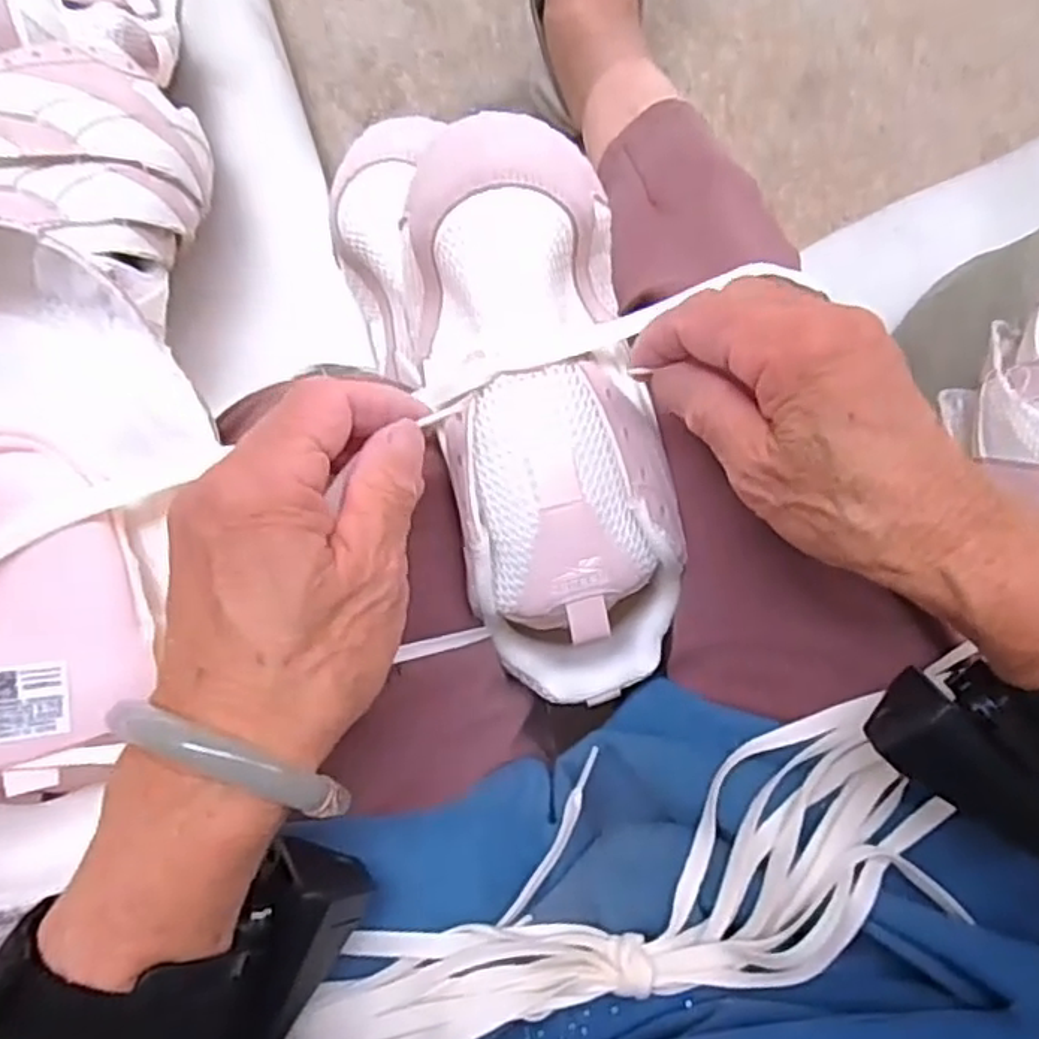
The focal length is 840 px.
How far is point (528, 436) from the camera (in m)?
0.300
